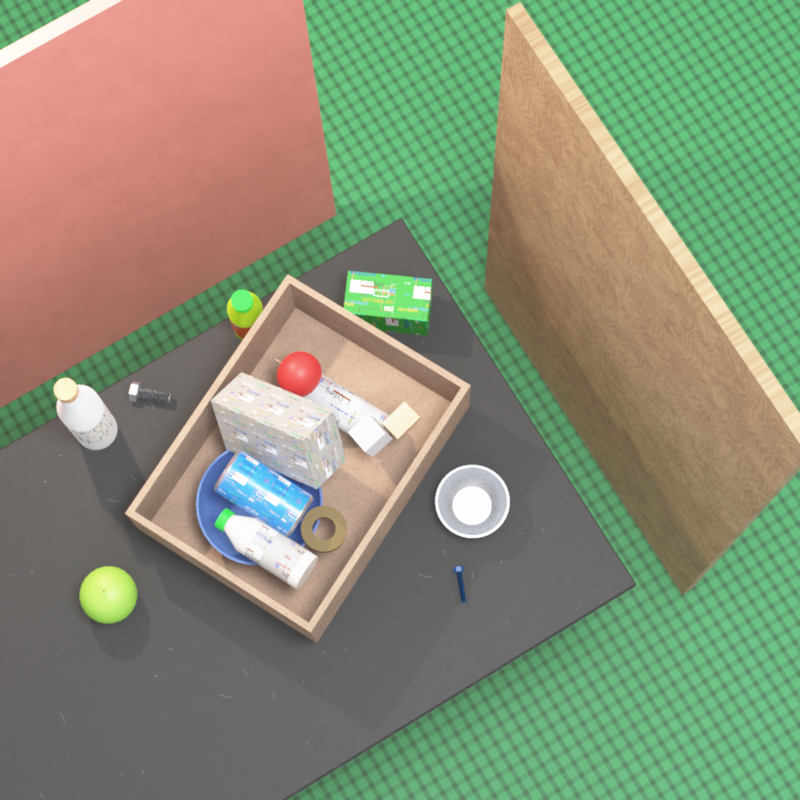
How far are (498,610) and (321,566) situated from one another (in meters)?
0.254

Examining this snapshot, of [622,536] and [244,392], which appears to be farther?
[622,536]

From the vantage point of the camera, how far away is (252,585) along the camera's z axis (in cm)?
259.9

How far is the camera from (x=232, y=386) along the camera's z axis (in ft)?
8.314

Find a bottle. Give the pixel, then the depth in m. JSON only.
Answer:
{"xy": [268, 547], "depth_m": 2.495}

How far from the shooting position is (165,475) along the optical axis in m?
2.551

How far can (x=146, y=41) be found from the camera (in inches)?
95.73

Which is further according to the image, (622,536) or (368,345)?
(622,536)

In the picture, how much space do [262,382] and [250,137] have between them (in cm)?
53.0

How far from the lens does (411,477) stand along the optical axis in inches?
99.04

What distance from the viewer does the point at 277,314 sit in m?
2.620

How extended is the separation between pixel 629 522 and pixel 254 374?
0.892 meters

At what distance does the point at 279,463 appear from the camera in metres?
2.510

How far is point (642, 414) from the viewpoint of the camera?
9.108 ft

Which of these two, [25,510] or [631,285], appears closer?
[631,285]

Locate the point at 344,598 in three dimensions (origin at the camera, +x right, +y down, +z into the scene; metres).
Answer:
(-0.077, 0.275, 2.581)

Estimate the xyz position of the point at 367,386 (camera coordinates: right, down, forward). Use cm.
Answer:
(-4.6, -2.0, 266.6)

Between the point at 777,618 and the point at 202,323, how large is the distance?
114.7cm
